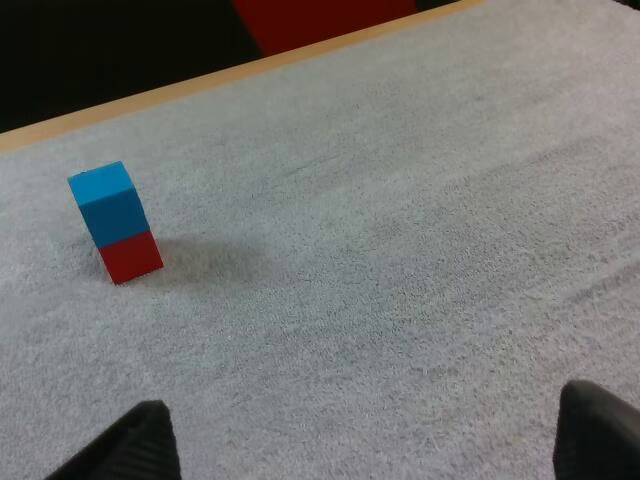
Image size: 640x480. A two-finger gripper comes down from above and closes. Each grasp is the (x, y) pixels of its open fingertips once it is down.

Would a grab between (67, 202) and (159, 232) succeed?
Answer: Yes

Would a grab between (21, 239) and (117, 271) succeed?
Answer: No

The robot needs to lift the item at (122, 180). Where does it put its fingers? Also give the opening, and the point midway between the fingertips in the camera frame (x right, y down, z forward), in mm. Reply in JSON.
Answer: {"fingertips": [[72, 230], [154, 201]], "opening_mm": 61, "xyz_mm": [-162, -26, 453]}

